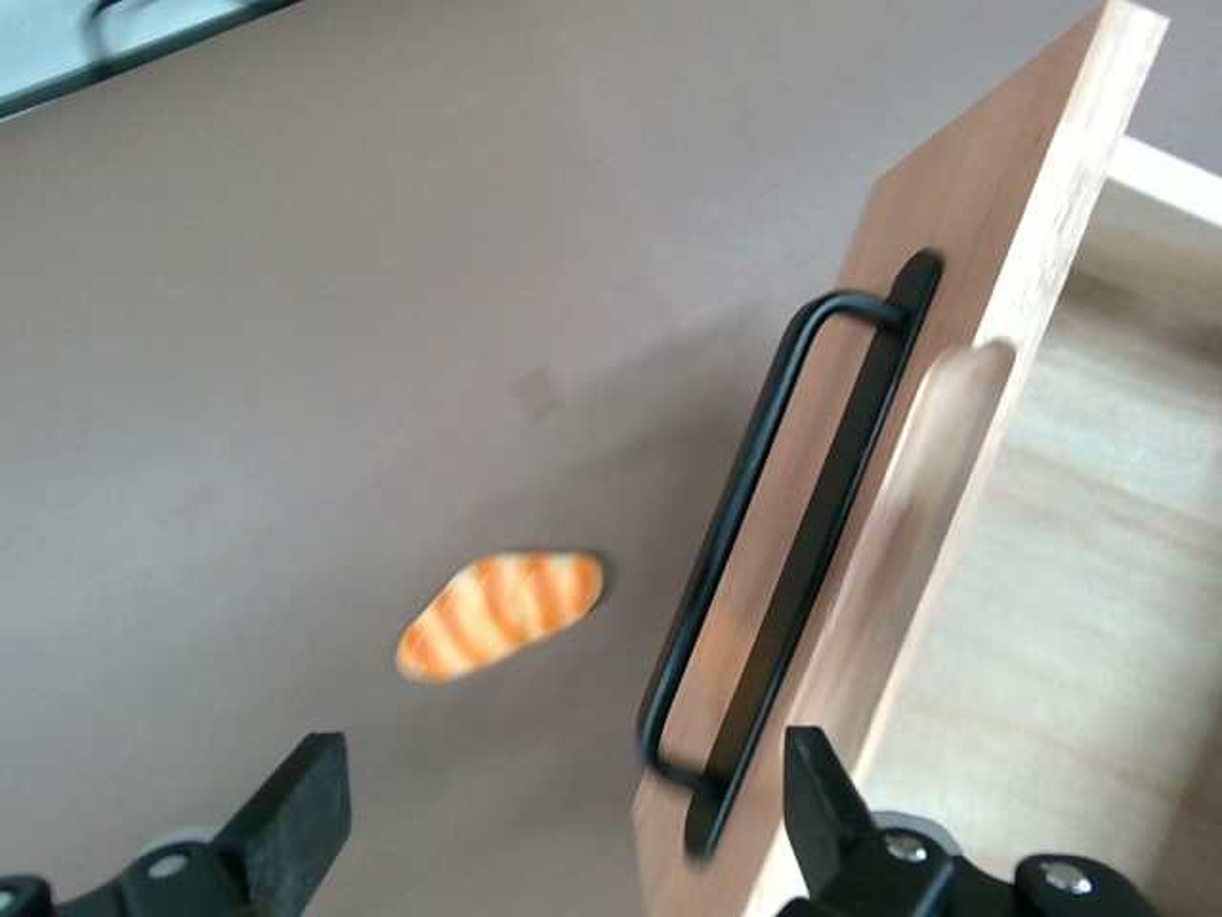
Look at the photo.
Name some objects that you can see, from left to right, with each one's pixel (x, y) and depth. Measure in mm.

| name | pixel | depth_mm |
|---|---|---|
| orange striped bread | [501, 604] | 450 |
| wooden drawer | [1011, 640] | 283 |

